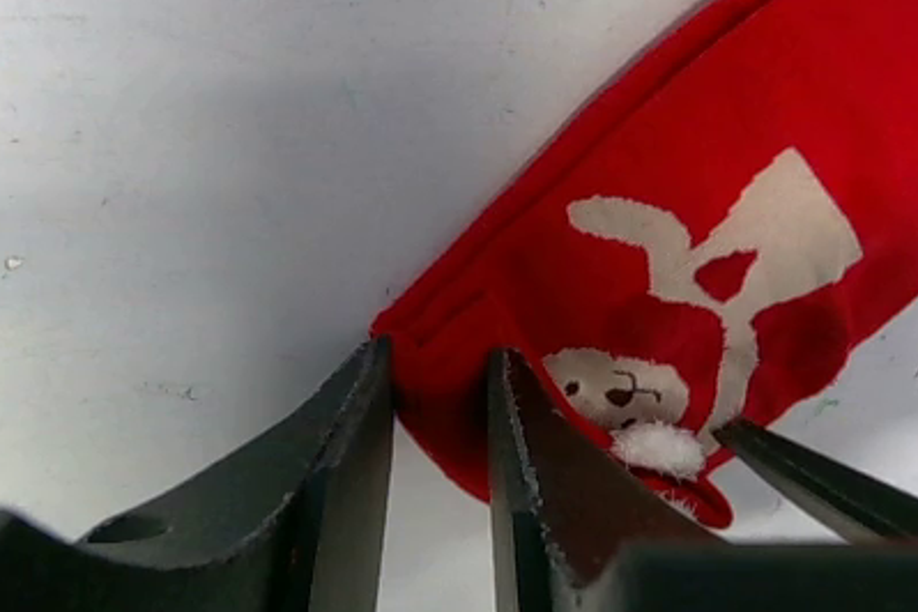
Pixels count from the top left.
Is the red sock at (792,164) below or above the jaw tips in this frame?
The red sock at (792,164) appears above the jaw tips in the frame.

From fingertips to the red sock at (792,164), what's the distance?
Estimated at 7.0 centimeters.

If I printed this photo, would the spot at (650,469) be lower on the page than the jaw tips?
Yes.

